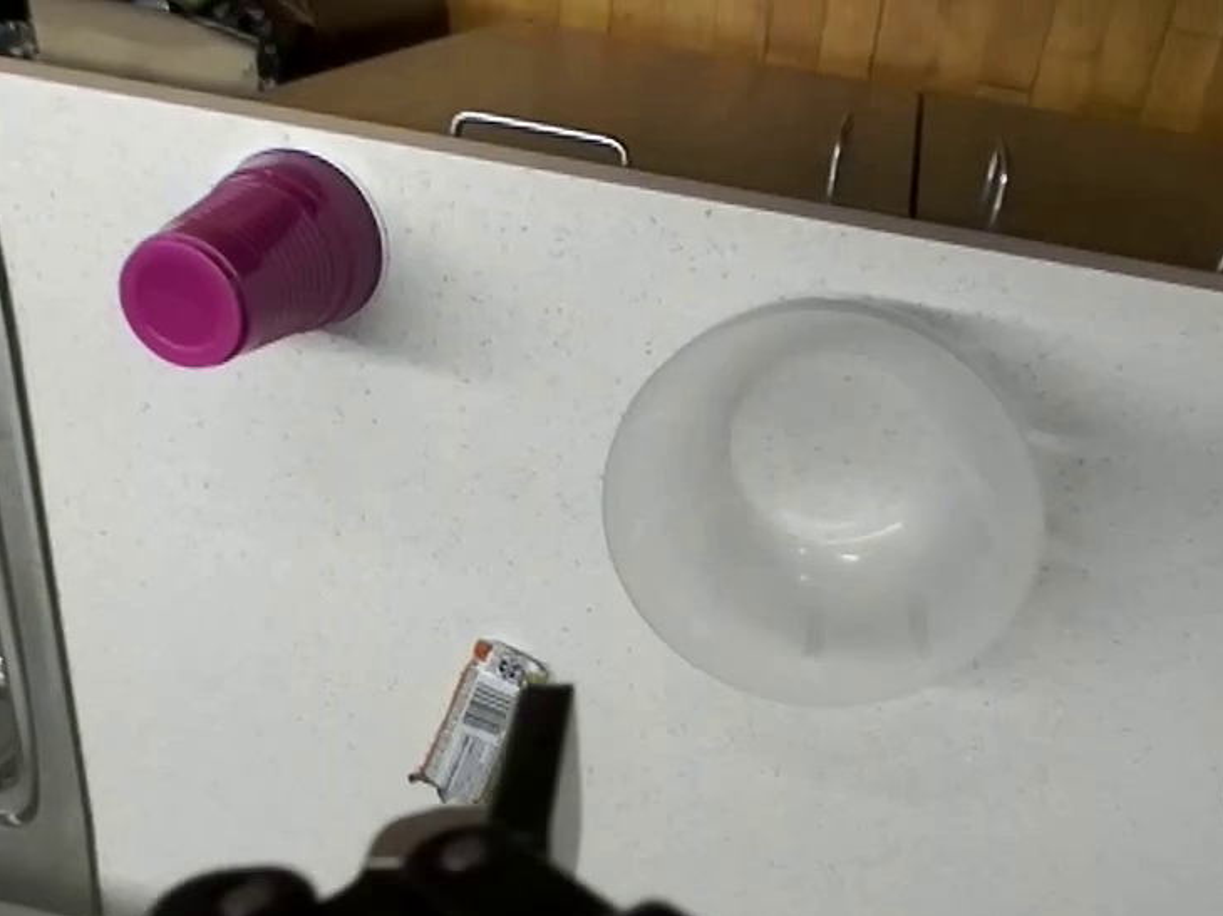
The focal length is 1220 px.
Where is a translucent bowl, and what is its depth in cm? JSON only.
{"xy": [826, 516], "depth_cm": 64.6}
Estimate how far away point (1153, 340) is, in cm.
57.2
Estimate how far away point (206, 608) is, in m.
0.751
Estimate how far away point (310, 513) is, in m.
0.703
